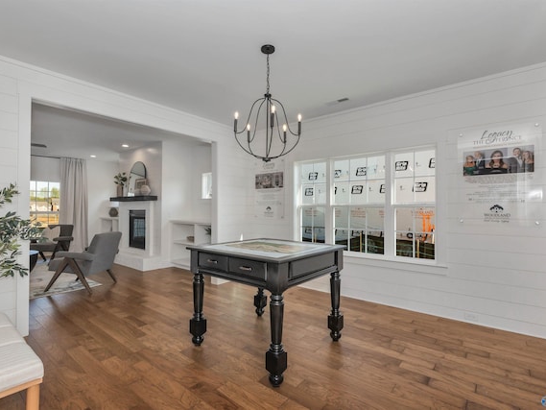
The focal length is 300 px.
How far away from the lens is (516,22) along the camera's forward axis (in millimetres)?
2222

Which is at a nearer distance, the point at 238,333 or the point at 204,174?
the point at 238,333

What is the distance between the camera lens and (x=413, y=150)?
3697mm

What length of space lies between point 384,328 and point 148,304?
9.16 ft

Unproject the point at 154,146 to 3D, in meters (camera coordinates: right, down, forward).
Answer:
(-2.49, -1.23, 6.21)

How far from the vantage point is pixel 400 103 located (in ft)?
12.1

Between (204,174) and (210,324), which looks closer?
(210,324)

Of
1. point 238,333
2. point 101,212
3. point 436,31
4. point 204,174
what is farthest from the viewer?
point 101,212

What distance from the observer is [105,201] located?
27.6ft

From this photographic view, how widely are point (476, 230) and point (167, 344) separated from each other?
10.9 feet

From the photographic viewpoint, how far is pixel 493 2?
2.01 metres

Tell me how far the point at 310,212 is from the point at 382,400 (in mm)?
2953

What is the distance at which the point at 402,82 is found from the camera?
10.7ft

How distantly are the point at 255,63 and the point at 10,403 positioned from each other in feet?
10.4

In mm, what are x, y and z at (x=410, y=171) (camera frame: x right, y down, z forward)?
(1729, -423, 3732)

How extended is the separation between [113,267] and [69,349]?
3.80 meters

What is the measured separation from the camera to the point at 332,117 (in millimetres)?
4284

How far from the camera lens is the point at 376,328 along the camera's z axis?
3.01 m

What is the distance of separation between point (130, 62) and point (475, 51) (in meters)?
3.17

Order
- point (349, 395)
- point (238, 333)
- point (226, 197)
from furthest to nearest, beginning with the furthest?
1. point (226, 197)
2. point (238, 333)
3. point (349, 395)

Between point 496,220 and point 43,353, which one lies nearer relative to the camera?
point 43,353

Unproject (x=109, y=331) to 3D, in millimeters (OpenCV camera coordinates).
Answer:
(-1603, 1245, 2912)

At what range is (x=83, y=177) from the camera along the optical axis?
26.1 feet
